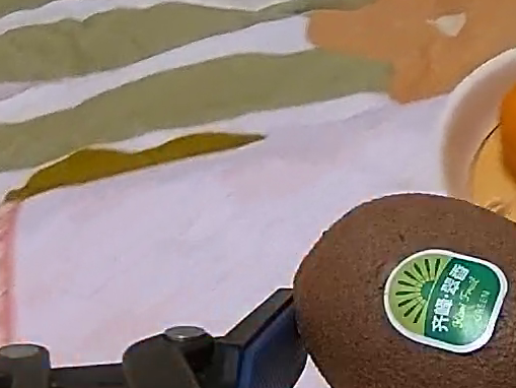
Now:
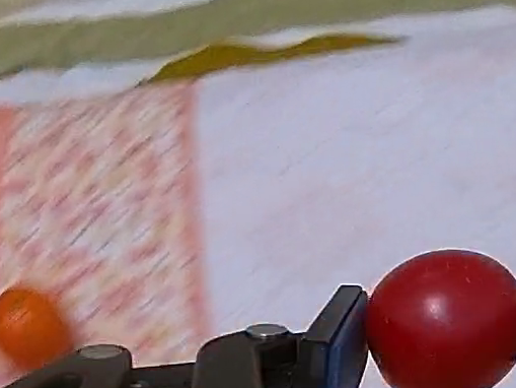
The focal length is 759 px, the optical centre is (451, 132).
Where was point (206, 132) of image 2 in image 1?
[23, 257]
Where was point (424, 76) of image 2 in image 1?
[235, 187]
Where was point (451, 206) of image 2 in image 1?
hidden
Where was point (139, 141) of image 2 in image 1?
out of view
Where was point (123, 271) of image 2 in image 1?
out of view
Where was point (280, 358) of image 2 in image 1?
on the gripper
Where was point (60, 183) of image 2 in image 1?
out of view
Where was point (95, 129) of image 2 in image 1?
out of view
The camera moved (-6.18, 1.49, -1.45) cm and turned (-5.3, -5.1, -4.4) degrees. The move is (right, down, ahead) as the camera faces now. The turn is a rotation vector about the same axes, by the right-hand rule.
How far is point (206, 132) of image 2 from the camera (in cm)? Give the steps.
Match in image 1: (23, 257)
Lens distortion: too large to triangulate
Depth ≈ 36.8 cm
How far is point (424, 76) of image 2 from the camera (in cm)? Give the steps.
Match in image 1: (235, 187)
Lens distortion: too large to triangulate
Depth ≈ 39.7 cm
